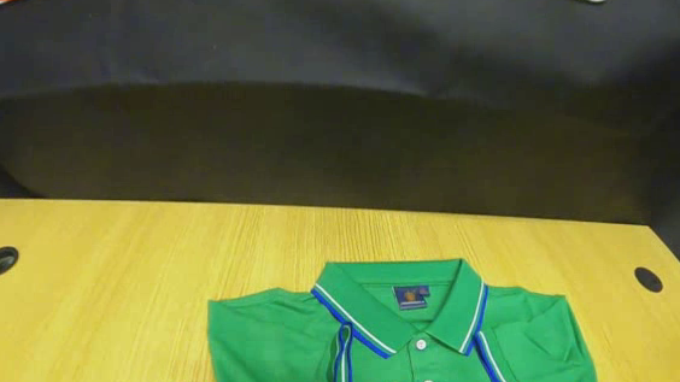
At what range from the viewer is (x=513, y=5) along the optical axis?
0.33m

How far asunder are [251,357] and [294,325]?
48 millimetres

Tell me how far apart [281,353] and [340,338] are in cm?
4.7

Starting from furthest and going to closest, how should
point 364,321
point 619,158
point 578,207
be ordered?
point 578,207, point 619,158, point 364,321

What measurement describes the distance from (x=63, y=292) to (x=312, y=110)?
1.055 ft

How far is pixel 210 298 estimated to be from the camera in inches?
12.36

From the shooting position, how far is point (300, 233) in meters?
0.41

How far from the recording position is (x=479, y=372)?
26.0cm

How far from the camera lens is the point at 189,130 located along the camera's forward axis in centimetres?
38.7

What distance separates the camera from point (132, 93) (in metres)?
0.36

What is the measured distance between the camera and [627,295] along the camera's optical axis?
14.06 inches

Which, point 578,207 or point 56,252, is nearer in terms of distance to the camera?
point 56,252

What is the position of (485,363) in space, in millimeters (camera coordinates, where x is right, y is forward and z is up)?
(122, 267, -152)

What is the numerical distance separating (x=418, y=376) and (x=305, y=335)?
9.7 centimetres

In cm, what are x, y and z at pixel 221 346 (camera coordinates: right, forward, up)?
(-8.9, 25.9, -13.2)

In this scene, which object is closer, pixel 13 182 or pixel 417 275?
pixel 417 275

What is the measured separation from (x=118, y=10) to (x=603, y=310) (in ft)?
2.06

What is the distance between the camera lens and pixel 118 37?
0.33m

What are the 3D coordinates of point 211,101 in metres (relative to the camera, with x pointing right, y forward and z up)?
(-0.127, 0.369, 0.107)

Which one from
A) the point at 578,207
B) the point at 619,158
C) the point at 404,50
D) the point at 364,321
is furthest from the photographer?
the point at 578,207

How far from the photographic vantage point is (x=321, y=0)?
326 millimetres

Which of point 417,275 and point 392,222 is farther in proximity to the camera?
point 392,222

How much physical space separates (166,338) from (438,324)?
0.23 m
